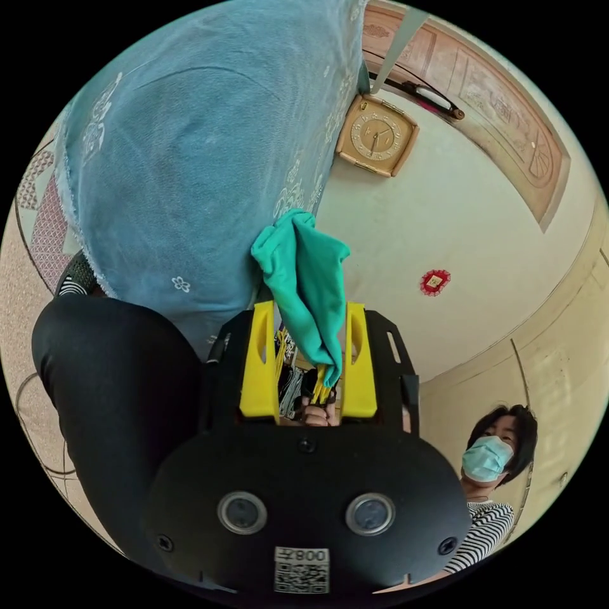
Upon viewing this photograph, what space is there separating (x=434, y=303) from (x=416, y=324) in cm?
33.8

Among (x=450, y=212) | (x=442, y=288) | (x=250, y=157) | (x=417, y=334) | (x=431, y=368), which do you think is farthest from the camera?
(x=431, y=368)

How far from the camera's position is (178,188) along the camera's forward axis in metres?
0.090

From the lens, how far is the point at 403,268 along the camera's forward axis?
125.5 centimetres

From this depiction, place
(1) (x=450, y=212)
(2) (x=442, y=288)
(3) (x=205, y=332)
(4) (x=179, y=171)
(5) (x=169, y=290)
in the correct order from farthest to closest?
(2) (x=442, y=288), (1) (x=450, y=212), (3) (x=205, y=332), (5) (x=169, y=290), (4) (x=179, y=171)

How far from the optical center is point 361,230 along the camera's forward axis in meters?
1.110

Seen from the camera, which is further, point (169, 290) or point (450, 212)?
point (450, 212)

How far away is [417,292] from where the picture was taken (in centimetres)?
139.7

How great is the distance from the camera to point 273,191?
18.5 centimetres

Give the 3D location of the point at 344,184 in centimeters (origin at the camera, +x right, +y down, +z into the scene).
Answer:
(22.9, -75.2, 89.9)

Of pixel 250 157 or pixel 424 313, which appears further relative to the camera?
pixel 424 313

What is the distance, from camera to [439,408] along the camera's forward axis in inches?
89.03

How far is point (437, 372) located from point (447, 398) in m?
0.508

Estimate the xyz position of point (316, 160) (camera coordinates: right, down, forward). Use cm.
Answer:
(2.9, -41.9, 39.7)

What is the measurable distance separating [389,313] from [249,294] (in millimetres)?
1678

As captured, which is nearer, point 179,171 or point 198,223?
point 179,171

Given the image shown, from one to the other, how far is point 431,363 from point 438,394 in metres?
0.811

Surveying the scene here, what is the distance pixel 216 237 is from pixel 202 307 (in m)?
0.096

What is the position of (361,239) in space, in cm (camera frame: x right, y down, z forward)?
(38.5, -49.5, 116.4)

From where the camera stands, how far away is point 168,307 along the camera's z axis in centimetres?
19.5

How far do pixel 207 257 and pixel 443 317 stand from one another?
81.39 inches

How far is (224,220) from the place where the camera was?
0.422ft

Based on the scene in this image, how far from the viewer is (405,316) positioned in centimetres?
164.4
